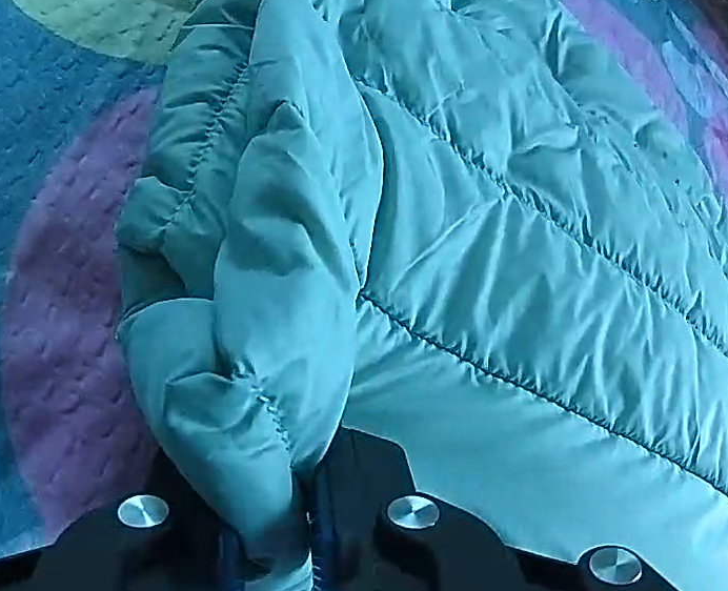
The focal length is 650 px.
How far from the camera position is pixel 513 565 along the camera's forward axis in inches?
2.84

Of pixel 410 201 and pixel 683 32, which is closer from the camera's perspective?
pixel 410 201

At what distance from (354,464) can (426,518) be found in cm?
1.8

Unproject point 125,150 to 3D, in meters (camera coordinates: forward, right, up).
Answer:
(0.147, -0.058, 0.035)

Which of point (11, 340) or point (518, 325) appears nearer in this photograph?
point (11, 340)

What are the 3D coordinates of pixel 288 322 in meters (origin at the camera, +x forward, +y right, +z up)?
(0.098, -0.011, -0.004)

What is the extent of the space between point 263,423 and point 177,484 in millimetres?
15

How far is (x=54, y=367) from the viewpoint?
119mm

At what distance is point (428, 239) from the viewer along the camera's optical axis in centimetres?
14.8

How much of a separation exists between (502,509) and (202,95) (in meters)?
0.113

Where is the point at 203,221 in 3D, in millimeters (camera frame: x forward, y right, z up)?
(113, -29, 13)

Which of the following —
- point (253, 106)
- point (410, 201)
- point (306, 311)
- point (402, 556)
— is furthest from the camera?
point (410, 201)

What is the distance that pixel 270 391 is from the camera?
0.303 feet

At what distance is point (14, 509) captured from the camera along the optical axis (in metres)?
0.104

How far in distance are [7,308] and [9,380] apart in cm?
1.5

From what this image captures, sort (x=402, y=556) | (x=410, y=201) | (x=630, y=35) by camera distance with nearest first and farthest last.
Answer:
(x=402, y=556) → (x=410, y=201) → (x=630, y=35)

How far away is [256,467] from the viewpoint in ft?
0.280

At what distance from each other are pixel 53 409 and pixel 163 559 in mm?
56

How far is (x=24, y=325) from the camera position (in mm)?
117

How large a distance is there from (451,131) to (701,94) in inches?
19.76

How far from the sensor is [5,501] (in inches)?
4.08

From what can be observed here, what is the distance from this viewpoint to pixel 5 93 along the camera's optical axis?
0.132 meters

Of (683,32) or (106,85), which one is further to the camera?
(683,32)
